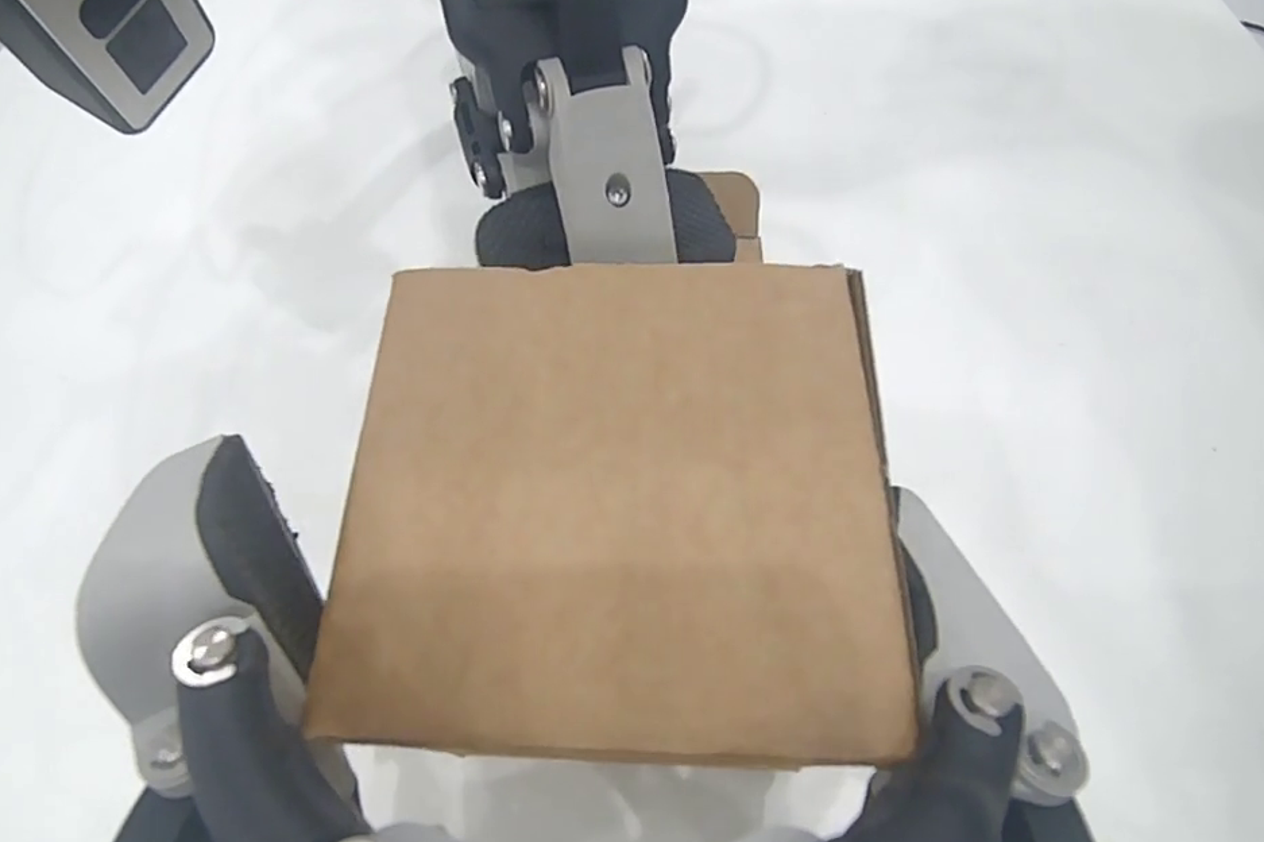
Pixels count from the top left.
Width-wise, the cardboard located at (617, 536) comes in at 8 cm.
